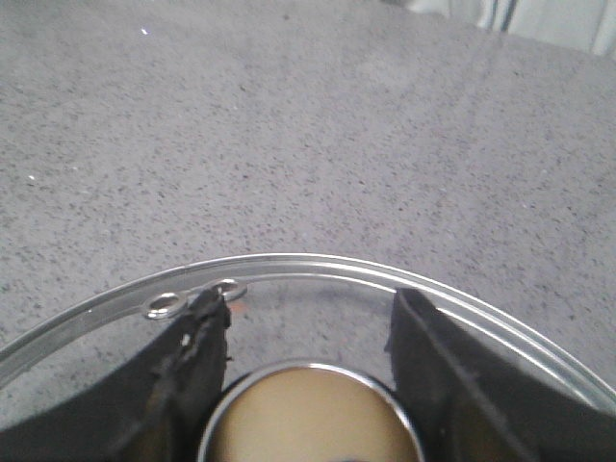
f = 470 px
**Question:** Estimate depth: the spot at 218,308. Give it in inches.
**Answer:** 4.1 in

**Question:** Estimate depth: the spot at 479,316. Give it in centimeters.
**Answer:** 19.5 cm

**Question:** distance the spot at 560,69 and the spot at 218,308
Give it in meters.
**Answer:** 0.429 m

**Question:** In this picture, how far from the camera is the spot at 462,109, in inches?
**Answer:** 14.7 in

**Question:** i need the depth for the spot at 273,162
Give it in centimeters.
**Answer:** 31.6 cm

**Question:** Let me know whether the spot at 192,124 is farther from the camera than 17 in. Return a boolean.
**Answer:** false

